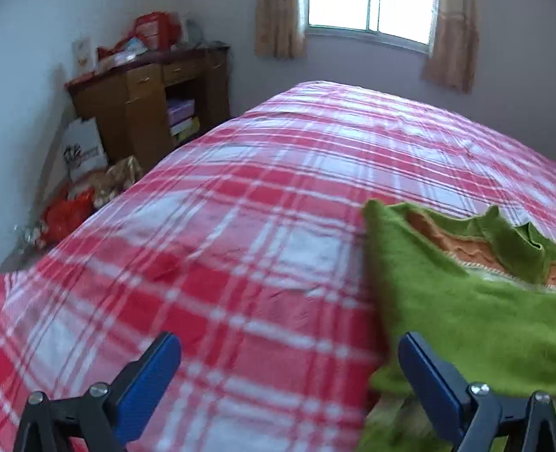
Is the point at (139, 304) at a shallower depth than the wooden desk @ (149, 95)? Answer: yes
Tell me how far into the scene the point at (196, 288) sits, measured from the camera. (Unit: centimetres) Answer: Somewhere near 17.8 centimetres.
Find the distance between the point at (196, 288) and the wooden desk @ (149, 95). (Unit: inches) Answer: 57.0 inches or so.
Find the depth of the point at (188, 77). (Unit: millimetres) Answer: I'd estimate 1484 millimetres.
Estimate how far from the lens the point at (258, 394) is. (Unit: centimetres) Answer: About 12.5 centimetres from the camera.
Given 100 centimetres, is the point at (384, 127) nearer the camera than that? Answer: yes
